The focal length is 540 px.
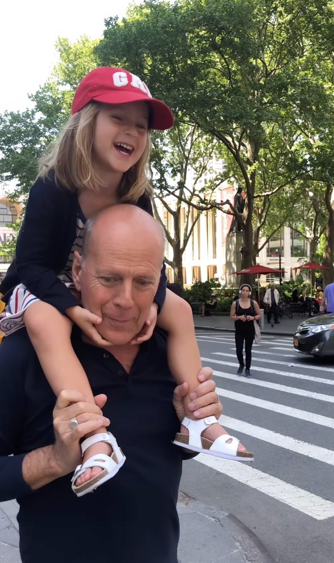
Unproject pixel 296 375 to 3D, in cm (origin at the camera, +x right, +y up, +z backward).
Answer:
(263, -191, -1100)

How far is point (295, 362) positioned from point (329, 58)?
1596 cm

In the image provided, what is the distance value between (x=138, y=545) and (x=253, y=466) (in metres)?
4.76

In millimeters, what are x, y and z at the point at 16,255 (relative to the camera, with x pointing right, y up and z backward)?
(-495, 84, -1792)

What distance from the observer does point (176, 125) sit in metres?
20.4

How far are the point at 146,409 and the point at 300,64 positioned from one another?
22509mm

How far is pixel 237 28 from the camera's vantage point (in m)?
18.4

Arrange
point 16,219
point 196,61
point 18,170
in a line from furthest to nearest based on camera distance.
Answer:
point 16,219 > point 18,170 > point 196,61

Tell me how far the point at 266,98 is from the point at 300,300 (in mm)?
13298

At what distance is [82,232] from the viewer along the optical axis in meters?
1.81

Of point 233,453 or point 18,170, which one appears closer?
point 233,453

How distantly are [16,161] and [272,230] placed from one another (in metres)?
25.2

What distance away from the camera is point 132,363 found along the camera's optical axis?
66.9 inches

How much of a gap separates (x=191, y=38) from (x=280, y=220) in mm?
24150

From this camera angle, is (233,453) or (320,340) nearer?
(233,453)

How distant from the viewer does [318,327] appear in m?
12.2

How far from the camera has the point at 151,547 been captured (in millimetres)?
1547

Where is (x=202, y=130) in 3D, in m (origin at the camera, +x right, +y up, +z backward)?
(1.43, 6.01, -21.69)

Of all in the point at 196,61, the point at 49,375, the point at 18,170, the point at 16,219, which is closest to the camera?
the point at 49,375

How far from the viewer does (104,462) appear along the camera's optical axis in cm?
135

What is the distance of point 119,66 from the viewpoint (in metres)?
19.5

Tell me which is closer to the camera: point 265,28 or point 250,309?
point 250,309

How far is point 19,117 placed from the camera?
26.3m
